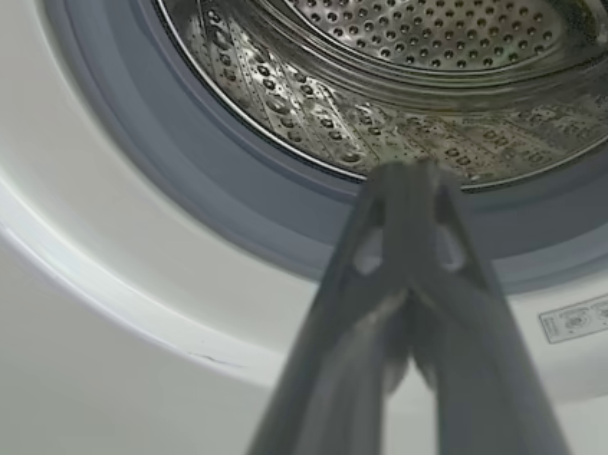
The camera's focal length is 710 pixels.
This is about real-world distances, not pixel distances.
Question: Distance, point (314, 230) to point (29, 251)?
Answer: 15.4 centimetres

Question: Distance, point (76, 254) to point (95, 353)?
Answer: 6.8 centimetres

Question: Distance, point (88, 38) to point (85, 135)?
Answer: 5.8 centimetres

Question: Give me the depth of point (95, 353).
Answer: 46.2 centimetres

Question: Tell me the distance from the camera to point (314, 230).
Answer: 40.2 centimetres

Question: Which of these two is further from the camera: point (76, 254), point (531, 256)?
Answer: Point (76, 254)

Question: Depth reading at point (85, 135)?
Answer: 38.3 centimetres

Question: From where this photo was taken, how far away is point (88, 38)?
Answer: 34.4 centimetres

